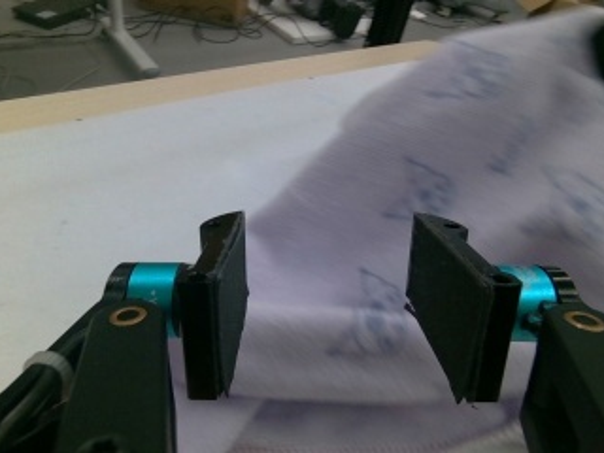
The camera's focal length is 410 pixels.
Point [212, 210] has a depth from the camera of 0.23 m.
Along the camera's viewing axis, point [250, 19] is 2.16 m out.
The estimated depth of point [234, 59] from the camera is 1.83 m.
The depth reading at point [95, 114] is 0.29 m.
